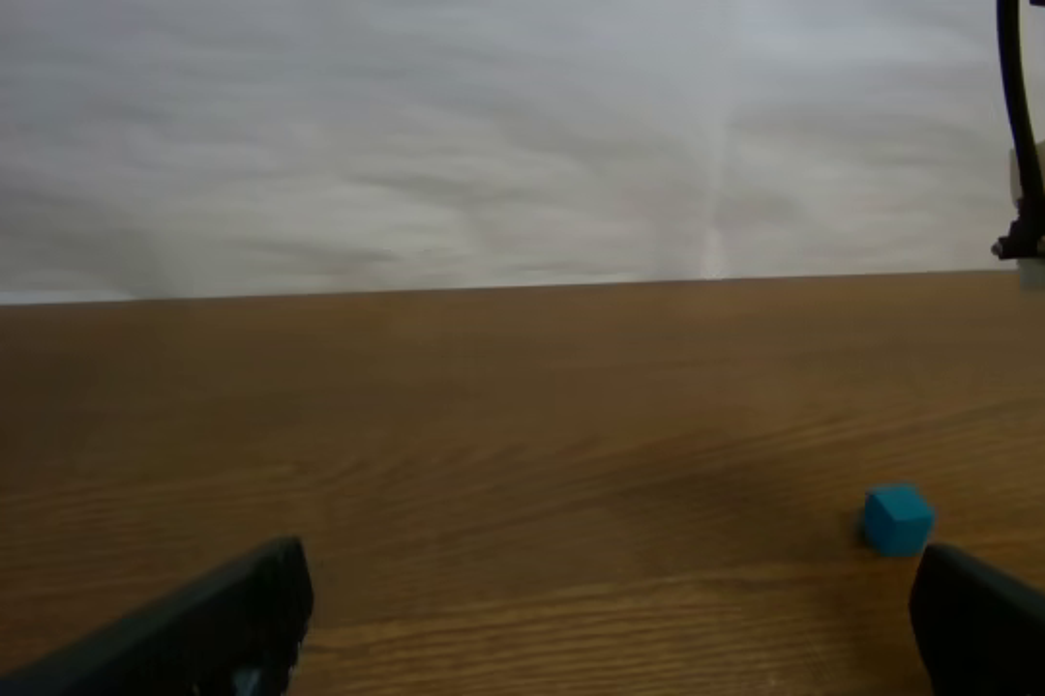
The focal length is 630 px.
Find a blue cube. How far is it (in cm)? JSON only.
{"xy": [895, 521], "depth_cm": 33.5}
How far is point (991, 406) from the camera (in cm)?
48.8
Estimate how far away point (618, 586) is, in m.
0.319
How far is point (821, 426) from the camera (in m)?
0.454
